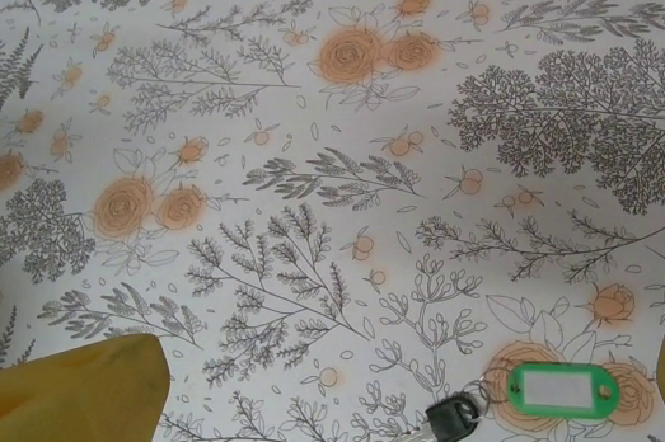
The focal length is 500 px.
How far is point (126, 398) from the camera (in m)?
0.08
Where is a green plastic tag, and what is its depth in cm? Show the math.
Pixel: (548, 390)
Endpoints: (507, 391), (618, 391)
Span in the image = 618 - 507 = 111 px
Actual span: about 4.9 cm
Distance from the camera = focal length * actual span / span in the image = 500 * 4.9 / 111 = 22.1 cm
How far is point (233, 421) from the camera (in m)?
0.25
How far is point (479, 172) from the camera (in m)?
0.28
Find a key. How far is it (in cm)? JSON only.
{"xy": [452, 422], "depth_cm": 22.9}
